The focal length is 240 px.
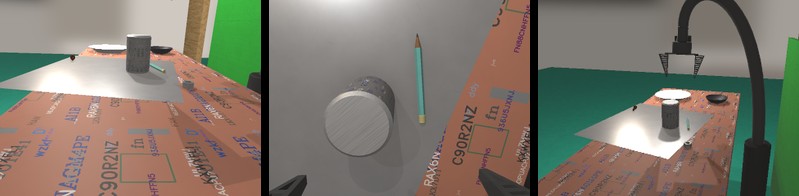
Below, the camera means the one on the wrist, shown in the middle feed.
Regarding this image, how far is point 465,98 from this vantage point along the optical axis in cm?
35.8

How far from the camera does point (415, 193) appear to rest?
39.6 cm

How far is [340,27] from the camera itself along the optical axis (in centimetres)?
33.4

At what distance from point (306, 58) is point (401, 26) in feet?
0.464

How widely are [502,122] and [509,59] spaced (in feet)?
0.309

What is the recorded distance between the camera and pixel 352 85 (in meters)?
0.281

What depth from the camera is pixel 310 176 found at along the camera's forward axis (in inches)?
15.28

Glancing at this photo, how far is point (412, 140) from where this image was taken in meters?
0.374

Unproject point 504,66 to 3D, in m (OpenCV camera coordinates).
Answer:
(0.151, -0.045, 0.347)

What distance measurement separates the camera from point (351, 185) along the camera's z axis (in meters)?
0.392

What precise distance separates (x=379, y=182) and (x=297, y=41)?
0.808ft

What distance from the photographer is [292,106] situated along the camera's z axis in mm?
361

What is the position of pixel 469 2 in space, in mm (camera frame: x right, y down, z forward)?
(94, -129, 327)

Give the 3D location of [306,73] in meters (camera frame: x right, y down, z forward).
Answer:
(-0.133, -0.035, 0.349)

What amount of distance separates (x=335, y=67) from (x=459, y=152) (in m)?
0.228

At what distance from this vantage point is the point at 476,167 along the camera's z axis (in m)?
0.385

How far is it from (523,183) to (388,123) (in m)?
0.278
